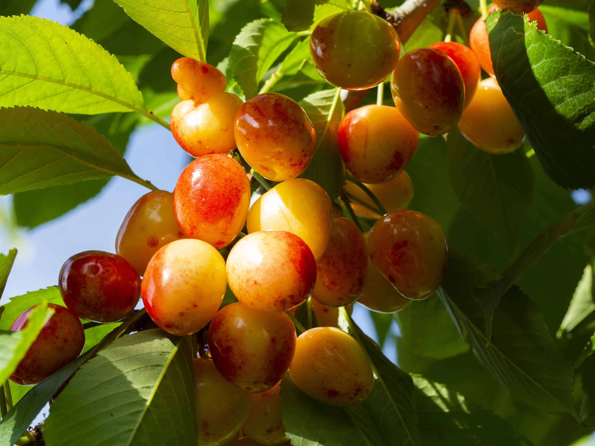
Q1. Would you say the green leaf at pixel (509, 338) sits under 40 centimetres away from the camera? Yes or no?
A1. Yes.

